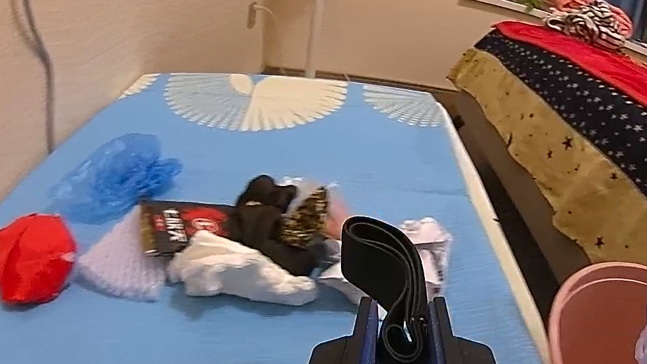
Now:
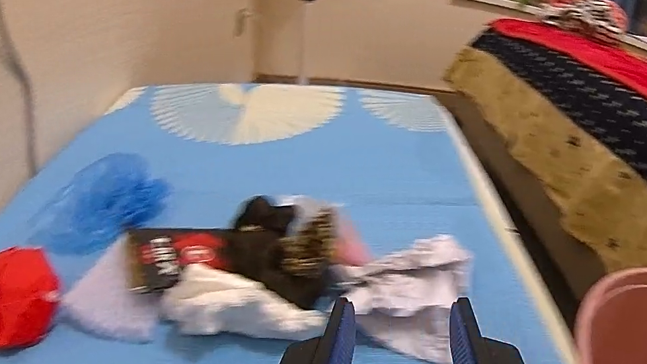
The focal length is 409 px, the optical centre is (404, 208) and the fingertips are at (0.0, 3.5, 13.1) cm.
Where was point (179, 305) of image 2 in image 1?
[185, 266]
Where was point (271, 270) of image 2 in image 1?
[271, 240]
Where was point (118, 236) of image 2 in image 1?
[132, 207]
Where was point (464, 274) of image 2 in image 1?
[441, 254]
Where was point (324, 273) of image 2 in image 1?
[317, 245]
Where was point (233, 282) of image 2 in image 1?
[234, 248]
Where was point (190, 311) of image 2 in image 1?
[194, 271]
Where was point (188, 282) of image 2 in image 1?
[195, 246]
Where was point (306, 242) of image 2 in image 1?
[300, 216]
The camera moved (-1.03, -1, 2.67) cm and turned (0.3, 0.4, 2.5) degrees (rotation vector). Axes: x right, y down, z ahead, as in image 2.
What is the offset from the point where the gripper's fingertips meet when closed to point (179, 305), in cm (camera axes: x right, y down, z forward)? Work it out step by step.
In image 1: (185, 266)
Lens distortion: too large to triangulate
Depth ≈ 18.7 cm
Right of the camera ≈ -11.8 cm
Down from the camera ≈ 5.1 cm
From the fingertips = (right, down, depth) − fingertips = (-11.8, 5.1, 18.7) − (0.0, 3.5, 13.1) = (-11.8, 1.6, 5.6) cm
Between the fingers? no
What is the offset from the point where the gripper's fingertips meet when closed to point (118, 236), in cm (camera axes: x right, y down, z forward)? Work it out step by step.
In image 1: (132, 207)
Lens distortion: too large to triangulate
Depth ≈ 25.3 cm
Right of the camera ≈ -21.6 cm
Down from the camera ≈ 2.1 cm
From the fingertips = (right, down, depth) − fingertips = (-21.6, 2.1, 25.3) − (0.0, 3.5, 13.1) = (-21.6, -1.4, 12.2) cm
Between the fingers? no
